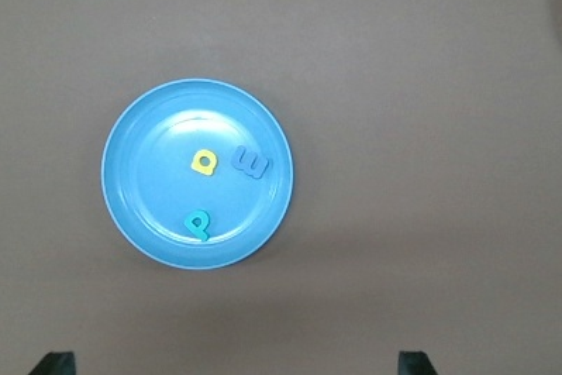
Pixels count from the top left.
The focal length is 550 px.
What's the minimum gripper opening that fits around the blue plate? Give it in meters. Around 0.195 m
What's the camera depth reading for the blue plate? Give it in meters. Around 0.577 m
